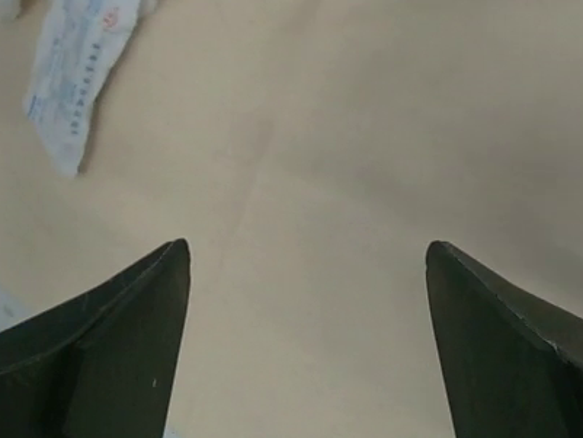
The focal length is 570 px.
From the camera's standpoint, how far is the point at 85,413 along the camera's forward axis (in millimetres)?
84

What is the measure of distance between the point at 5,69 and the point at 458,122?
0.837 ft

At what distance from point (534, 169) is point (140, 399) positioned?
0.467 feet

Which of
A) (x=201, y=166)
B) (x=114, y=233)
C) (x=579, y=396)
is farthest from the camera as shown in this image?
(x=114, y=233)

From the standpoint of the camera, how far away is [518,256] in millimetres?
196

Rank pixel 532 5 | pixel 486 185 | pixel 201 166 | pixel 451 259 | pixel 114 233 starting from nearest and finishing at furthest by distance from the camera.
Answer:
pixel 451 259 < pixel 532 5 < pixel 486 185 < pixel 201 166 < pixel 114 233

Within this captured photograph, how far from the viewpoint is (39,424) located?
0.071 meters

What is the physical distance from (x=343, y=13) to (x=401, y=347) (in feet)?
0.428

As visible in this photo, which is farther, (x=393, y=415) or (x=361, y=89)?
(x=393, y=415)

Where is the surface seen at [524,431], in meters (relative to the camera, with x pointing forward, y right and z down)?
(0.083, 0.034, 0.031)

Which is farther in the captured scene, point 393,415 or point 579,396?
point 393,415

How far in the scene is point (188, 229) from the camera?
0.273 metres

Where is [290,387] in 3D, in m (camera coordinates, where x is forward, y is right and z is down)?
(0.262, 0.000, 0.076)

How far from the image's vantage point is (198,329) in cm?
28.4

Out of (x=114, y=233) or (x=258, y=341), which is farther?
(x=114, y=233)

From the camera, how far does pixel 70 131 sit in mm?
287

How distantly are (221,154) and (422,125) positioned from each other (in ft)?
0.303

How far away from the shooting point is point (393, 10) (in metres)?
0.199

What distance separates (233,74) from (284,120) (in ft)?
0.101

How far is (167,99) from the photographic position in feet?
0.858

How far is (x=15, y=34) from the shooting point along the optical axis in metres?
0.307

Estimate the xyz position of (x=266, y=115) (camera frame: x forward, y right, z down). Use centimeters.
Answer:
(23.6, -1.0, -4.3)

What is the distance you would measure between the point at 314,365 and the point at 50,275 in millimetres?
176
